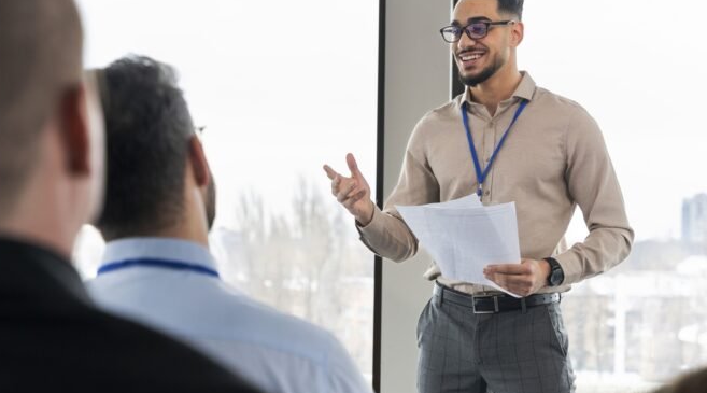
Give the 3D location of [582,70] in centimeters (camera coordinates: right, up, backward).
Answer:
(90, 49, -370)

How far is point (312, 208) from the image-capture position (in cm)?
395

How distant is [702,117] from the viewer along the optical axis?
11.8 feet

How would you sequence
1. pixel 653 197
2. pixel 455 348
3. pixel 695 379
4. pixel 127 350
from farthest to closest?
pixel 653 197, pixel 455 348, pixel 695 379, pixel 127 350

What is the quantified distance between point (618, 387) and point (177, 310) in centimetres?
282

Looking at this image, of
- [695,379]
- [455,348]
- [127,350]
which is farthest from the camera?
[455,348]

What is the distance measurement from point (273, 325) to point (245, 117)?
9.41ft

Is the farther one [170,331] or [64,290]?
[170,331]

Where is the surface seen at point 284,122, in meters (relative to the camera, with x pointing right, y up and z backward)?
(-0.29, 0.31, -3.98)

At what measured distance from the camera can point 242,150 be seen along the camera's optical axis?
158 inches

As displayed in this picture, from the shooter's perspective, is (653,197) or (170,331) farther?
(653,197)

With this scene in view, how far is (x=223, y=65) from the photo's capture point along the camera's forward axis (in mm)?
4020

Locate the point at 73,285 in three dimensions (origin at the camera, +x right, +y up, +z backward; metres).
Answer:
(-0.17, -0.05, -0.57)

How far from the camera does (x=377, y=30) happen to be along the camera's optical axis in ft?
12.9

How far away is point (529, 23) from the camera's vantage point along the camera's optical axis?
3731 millimetres

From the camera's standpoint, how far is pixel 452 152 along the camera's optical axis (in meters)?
3.12

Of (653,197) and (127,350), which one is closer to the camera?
(127,350)

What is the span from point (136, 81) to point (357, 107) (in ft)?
8.38

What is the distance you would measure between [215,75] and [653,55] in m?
1.79

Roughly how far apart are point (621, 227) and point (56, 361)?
2.58 meters

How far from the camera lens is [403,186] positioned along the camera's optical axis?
3.27 meters

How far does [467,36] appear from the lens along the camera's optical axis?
10.3 ft

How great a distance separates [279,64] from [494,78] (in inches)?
46.5
